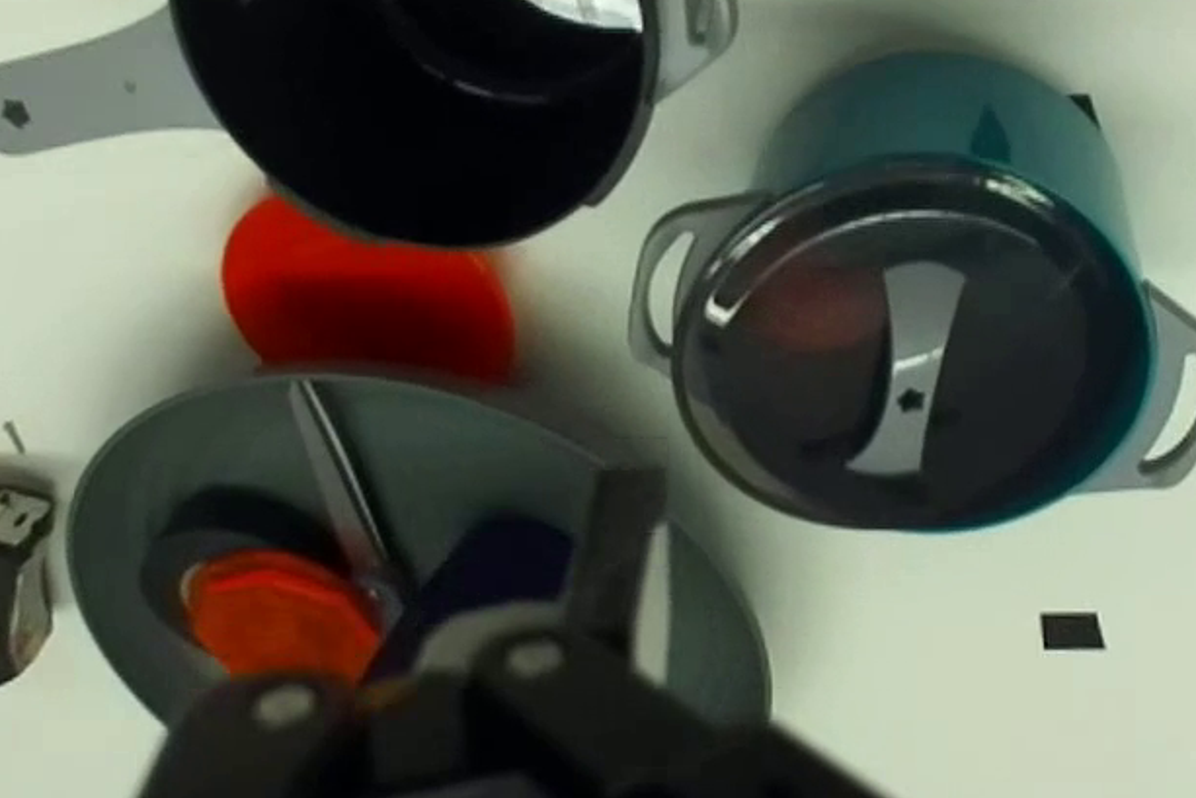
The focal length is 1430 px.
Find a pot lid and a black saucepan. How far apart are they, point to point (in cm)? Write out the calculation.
Pot lid: at (810, 377), depth ≈ 35.5 cm
Black saucepan: at (420, 8), depth ≈ 39.5 cm
Gap in the image plane ≈ 14.6 cm
Depth gap = 39.5 - 35.5 = 4.0 cm
Distance = √(gap in the image plane² + depth gap²) = √(14.6² + 4.0²) = 15.1 cm
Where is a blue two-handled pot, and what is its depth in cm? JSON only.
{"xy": [947, 118], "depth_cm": 34.2}
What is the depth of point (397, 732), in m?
0.114
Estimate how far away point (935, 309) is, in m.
0.337
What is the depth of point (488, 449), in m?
0.470
